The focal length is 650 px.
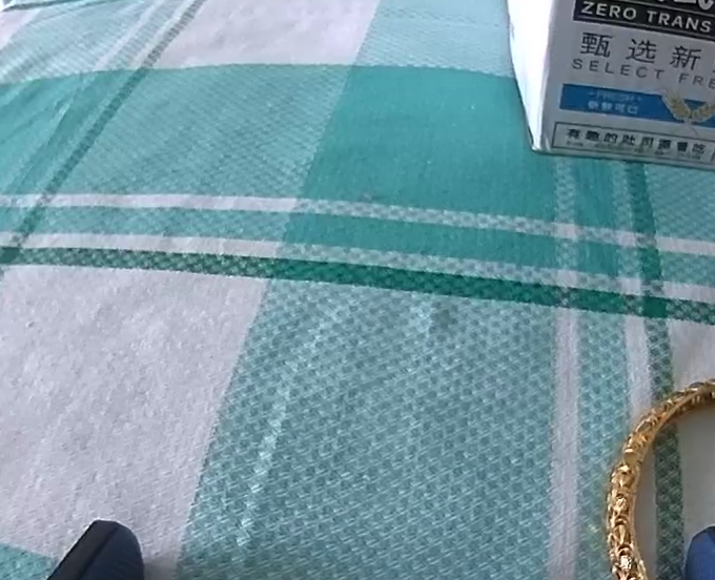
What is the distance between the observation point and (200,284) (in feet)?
0.501

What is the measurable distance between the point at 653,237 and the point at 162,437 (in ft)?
0.417

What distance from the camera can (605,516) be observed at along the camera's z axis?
0.357 feet

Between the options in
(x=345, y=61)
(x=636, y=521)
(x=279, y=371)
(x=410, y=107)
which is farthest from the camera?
(x=345, y=61)

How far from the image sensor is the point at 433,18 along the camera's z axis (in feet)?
0.772

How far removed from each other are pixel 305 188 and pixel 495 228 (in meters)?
0.052

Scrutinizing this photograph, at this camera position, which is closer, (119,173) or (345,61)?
(119,173)

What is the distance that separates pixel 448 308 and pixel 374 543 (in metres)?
0.056

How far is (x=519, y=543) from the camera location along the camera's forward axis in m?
0.107

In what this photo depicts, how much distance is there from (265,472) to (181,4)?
0.223m

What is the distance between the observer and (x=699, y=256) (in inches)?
5.90

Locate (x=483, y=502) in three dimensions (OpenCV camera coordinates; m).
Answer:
(0.023, 0.039, 0.113)

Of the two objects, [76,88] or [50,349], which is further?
[76,88]

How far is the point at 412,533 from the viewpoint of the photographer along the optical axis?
110mm

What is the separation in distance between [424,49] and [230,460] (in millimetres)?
160

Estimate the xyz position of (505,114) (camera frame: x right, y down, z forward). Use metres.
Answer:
(0.044, -0.055, 0.191)

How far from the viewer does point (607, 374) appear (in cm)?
12.9

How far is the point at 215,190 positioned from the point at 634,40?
11.8cm

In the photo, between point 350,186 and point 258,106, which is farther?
point 258,106

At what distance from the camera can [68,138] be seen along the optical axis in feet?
0.658

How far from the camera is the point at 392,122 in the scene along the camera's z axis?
190 mm

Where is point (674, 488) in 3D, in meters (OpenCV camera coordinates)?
(0.061, 0.038, 0.111)

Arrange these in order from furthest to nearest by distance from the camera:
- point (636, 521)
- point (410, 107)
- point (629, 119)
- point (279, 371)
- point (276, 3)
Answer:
point (276, 3) → point (410, 107) → point (629, 119) → point (279, 371) → point (636, 521)
